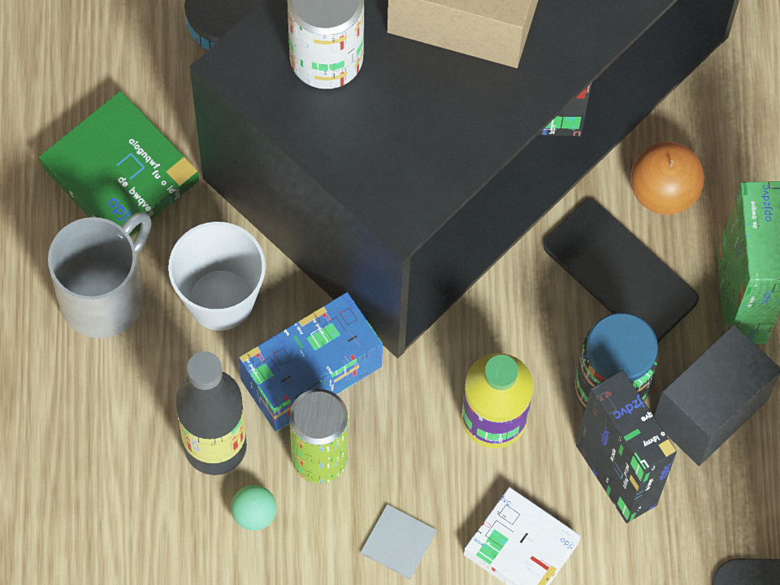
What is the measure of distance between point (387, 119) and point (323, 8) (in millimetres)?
143

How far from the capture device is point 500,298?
2.818 meters

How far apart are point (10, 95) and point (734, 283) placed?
74.0 cm

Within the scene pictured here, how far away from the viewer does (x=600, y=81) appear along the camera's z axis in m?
2.888

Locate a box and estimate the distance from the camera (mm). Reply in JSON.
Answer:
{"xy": [717, 395], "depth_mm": 2688}

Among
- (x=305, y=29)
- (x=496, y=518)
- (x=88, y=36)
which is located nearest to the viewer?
(x=305, y=29)

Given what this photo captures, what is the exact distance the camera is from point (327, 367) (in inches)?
106.99

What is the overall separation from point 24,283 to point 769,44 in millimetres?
778

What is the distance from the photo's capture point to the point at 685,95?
2.895 metres

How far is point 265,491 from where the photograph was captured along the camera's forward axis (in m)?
2.712

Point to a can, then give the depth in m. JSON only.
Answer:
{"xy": [326, 41], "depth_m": 2.501}

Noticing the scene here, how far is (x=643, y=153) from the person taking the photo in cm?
282.0

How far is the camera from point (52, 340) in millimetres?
2797

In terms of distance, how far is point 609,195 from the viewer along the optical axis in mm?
2857

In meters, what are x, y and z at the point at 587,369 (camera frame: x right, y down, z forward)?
(0.182, 0.071, 2.680)

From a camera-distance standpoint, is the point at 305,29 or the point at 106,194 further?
the point at 106,194

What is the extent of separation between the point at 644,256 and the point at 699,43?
0.772ft

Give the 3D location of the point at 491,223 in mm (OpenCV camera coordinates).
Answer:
(99, -68, 2835)

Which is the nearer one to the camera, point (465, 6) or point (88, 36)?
point (465, 6)
